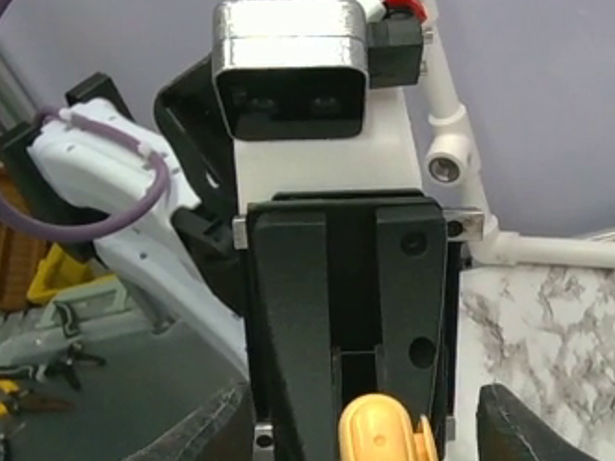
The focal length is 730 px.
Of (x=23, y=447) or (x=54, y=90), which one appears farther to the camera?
(x=23, y=447)

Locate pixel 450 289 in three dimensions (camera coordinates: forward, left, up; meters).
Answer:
(0.225, -0.045, -0.018)

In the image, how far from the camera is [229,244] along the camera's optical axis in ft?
1.164

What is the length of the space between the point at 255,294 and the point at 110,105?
0.344 meters

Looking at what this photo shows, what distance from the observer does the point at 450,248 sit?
222 millimetres

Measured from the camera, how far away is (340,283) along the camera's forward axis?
226 mm

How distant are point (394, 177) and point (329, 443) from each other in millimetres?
86

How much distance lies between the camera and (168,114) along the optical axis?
30.2cm

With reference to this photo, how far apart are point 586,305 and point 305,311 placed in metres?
0.500

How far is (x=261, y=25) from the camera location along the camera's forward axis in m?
0.200

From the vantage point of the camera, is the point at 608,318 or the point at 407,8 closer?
the point at 407,8

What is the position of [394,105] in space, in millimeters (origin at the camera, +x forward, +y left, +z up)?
(229, -28, 39)

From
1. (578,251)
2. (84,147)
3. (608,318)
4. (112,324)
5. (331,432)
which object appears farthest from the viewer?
(112,324)

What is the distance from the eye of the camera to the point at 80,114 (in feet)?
1.670

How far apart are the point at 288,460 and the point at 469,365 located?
452mm

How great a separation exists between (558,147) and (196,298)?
385 mm

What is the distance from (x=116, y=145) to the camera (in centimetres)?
47.8

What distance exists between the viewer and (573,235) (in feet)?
2.486

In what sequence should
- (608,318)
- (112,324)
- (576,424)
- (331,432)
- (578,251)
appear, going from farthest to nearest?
(112,324) → (578,251) → (608,318) → (576,424) → (331,432)

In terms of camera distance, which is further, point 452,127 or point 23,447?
point 23,447

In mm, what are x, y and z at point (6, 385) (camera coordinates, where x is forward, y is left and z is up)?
(849, 338, -177)

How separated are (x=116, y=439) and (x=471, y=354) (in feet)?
1.188

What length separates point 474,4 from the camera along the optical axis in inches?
24.37
